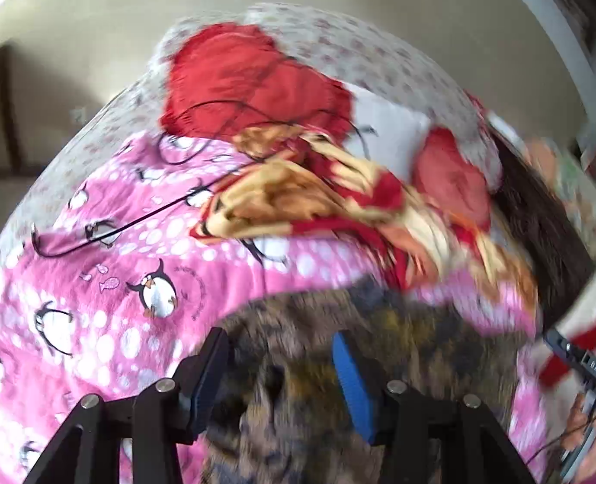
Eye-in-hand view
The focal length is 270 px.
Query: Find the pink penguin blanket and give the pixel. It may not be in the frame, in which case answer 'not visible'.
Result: (x=116, y=273)
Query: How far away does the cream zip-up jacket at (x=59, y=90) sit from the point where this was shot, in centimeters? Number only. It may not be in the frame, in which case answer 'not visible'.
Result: not visible
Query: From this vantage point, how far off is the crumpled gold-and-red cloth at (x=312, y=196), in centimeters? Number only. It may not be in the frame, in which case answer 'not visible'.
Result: 27.2
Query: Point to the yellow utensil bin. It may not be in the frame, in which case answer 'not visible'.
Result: not visible
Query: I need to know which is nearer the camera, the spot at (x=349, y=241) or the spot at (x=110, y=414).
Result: spot at (x=110, y=414)
